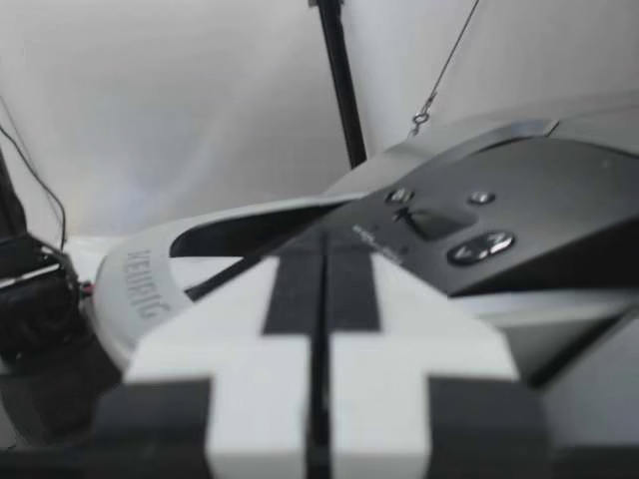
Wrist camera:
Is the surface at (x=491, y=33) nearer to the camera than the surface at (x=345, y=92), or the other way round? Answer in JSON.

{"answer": "surface at (x=491, y=33)"}

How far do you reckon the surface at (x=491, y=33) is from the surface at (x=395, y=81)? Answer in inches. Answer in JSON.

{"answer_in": 6.2}

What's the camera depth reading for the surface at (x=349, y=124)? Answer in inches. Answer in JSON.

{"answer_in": 30.2}

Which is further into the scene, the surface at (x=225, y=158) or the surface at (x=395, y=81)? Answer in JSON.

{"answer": "surface at (x=225, y=158)"}

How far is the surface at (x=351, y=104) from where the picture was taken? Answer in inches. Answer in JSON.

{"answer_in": 29.9}

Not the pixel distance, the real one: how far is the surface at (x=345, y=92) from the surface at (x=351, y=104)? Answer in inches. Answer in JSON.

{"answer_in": 0.7}

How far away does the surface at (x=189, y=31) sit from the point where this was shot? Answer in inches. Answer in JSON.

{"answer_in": 30.1}

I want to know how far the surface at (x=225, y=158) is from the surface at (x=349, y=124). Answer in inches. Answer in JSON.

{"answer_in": 7.4}

